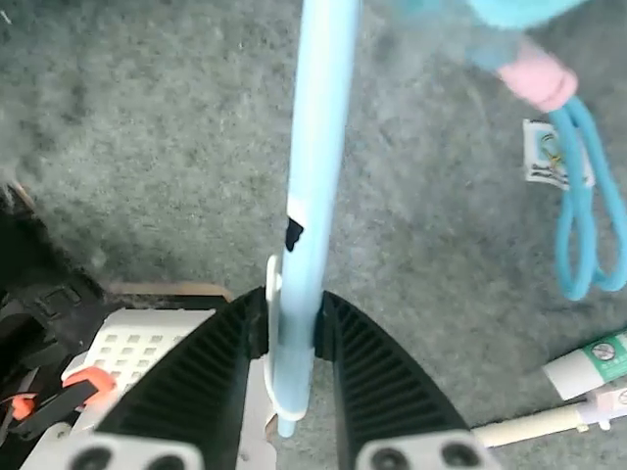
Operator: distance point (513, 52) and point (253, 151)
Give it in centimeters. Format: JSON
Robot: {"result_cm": 11.3}
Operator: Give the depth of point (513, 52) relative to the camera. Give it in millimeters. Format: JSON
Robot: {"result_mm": 175}
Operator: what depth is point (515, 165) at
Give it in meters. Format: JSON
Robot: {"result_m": 0.195}
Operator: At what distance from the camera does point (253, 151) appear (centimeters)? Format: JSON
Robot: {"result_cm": 19.3}
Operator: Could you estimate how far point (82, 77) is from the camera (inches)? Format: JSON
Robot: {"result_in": 7.2}
